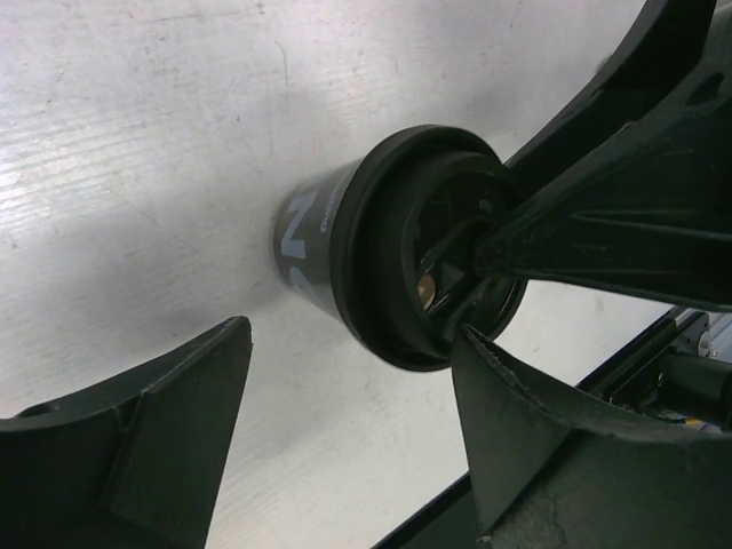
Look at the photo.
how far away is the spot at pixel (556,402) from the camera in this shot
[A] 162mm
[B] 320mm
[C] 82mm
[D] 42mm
C
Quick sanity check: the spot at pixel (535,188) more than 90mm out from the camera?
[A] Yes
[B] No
A
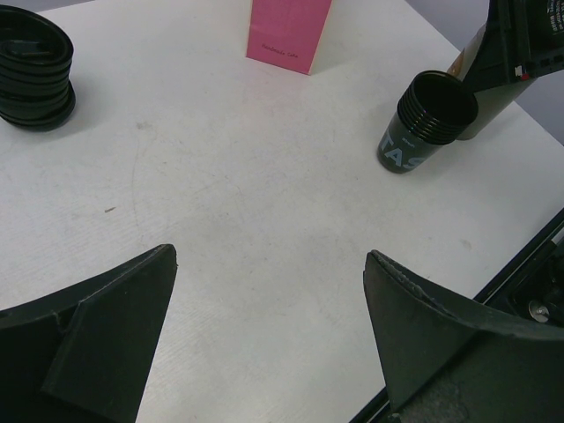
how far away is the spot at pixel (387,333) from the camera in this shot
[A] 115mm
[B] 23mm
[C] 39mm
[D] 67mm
A
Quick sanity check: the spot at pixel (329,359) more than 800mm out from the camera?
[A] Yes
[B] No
B
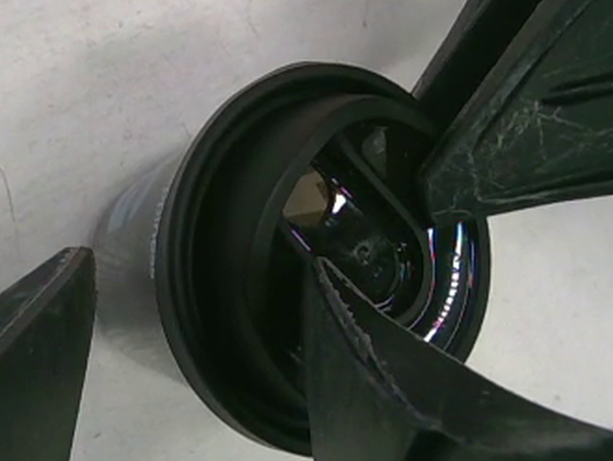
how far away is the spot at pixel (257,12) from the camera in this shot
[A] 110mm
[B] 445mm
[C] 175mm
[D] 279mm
D
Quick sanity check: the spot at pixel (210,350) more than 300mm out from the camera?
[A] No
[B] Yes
A
